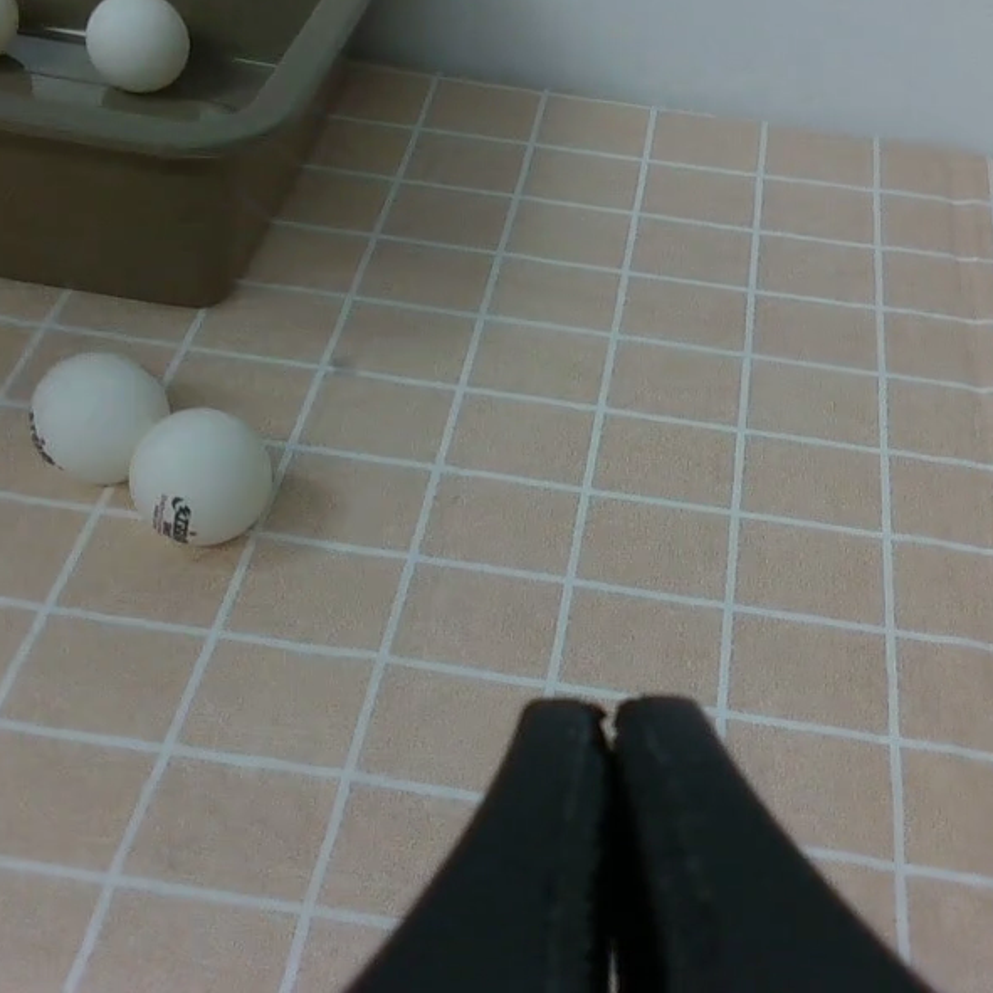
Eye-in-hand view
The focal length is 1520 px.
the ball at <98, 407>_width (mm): 35
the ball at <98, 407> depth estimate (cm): 44.9
